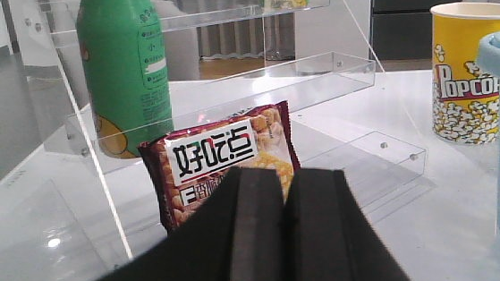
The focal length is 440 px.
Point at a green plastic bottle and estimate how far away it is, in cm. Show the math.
Position in the image: (122, 46)
Edges: (78, 36), (158, 21)
Size in the image = √((158 - 78)² + (36 - 21)²) = 81 px
Physical size ≈ 6.2 cm
Distance = focal length × physical size / size in the image = 440 × 6.2 / 81 = 33.7 cm
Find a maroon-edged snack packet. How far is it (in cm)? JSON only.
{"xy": [188, 162], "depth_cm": 34.9}
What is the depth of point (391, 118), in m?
0.69
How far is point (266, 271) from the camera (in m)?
0.07
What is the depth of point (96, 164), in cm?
33.2
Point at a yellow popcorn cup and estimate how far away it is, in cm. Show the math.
Position in the image: (466, 92)
Edges: (476, 143), (480, 3)
Size in the image = √((480 - 476)² + (143 - 3)²) = 140 px
Physical size ≈ 19.6 cm
Distance = focal length × physical size / size in the image = 440 × 19.6 / 140 = 61.6 cm
